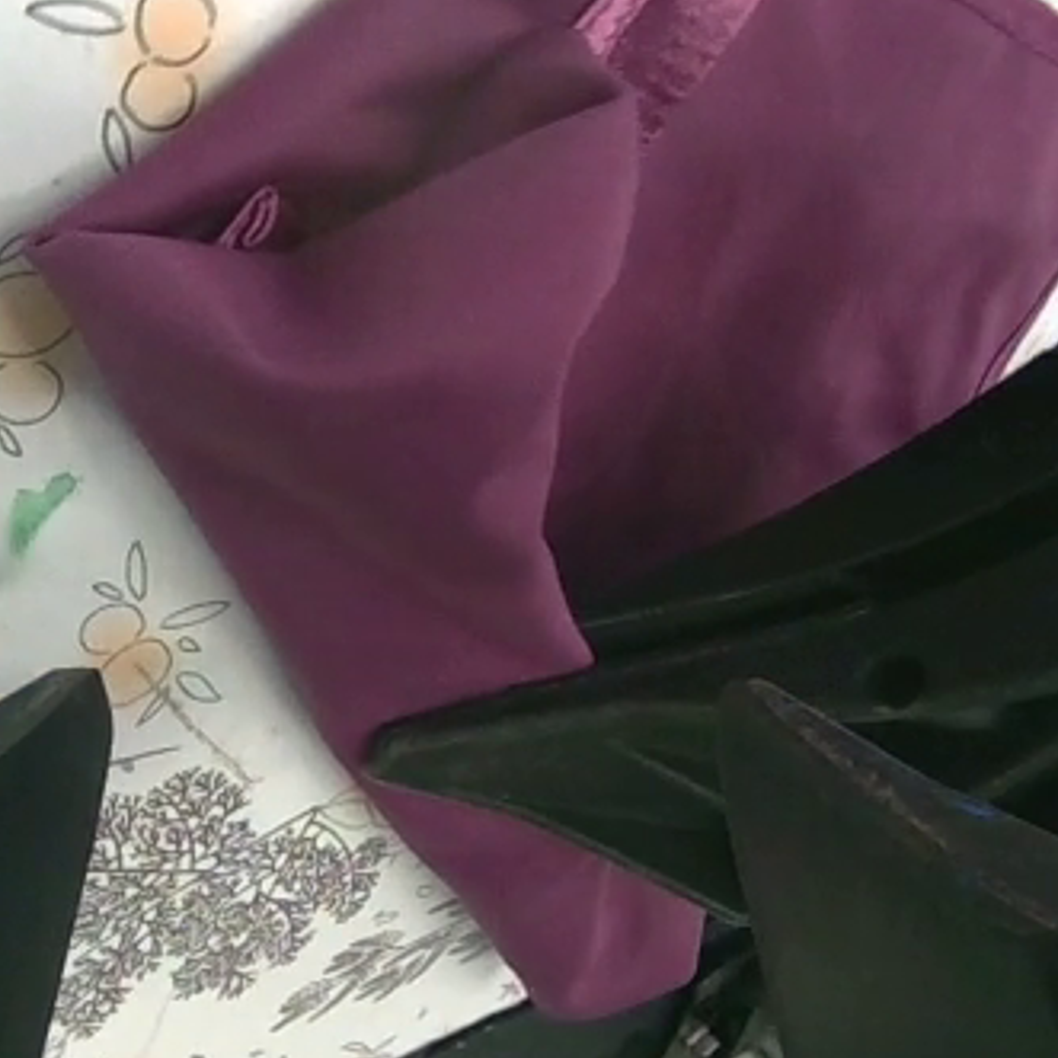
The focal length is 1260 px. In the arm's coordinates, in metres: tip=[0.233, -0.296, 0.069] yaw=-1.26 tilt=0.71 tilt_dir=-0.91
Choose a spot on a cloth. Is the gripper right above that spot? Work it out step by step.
Cloth: at (739, 212)
Where the gripper would land: (244, 558)
Gap right in the picture ~ 0.104 m
Gap up in the picture ~ 0.022 m
Picture right, in the arm's axes = (cos(yaw), sin(yaw)) = (cos(-1.26), sin(-1.26)) = (0.306, -0.952)
Picture up, in the arm's axes = (-sin(yaw), cos(yaw)) = (0.952, 0.306)
Move = gap right * picture right + gap up * picture up = 0.104 * (0.306, -0.952) + 0.022 * (0.952, 0.306) = (0.053, -0.092) m
New position = tip + move = (0.233, -0.296) + (0.053, -0.092) = (0.286, -0.388) m
Distance to move = sqrt(0.053**2 + (-0.092)**2) = 0.106 m
Lined up (within 0.02 m)? 0.106 >= 0.02, so no
